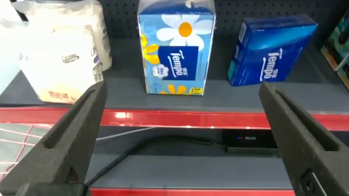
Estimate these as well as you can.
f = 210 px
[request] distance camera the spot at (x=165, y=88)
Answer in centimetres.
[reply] around 47.3 centimetres
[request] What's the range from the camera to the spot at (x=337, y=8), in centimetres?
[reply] around 59.1 centimetres
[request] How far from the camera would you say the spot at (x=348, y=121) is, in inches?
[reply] around 19.0 inches
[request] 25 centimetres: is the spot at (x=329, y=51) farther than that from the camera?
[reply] yep
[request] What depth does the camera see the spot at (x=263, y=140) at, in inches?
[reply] around 32.6 inches
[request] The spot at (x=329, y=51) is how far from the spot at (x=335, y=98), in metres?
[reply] around 0.163 metres
